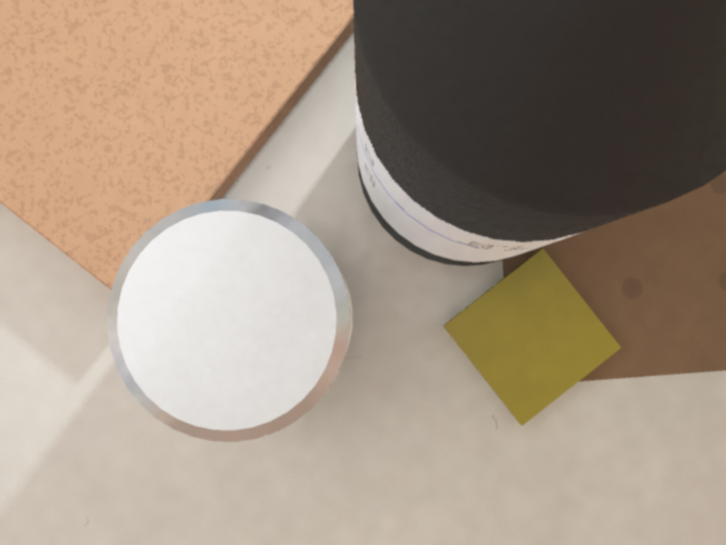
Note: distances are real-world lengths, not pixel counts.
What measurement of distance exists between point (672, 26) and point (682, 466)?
1.010 ft

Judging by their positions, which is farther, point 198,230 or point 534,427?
point 534,427

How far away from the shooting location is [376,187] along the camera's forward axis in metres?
0.337

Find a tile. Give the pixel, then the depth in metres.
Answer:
(532, 336), 0.423 metres

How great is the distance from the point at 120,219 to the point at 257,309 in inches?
4.43

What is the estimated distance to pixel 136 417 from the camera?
1.406 ft

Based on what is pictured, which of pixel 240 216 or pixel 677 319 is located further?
pixel 677 319

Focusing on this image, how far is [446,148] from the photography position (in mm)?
194

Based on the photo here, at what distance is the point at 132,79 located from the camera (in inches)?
16.17

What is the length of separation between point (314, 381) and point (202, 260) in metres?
0.050

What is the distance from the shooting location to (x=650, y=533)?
427mm

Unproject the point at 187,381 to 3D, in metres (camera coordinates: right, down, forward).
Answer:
(-0.053, 0.033, 0.319)

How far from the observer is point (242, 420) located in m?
0.319

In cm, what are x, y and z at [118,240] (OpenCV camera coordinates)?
(-9.4, -1.2, 40.9)

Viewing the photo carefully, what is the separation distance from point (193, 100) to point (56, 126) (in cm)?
5.4

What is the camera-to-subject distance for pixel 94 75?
1.348 feet

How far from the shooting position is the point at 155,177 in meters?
0.410

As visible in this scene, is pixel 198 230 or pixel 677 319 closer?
pixel 198 230
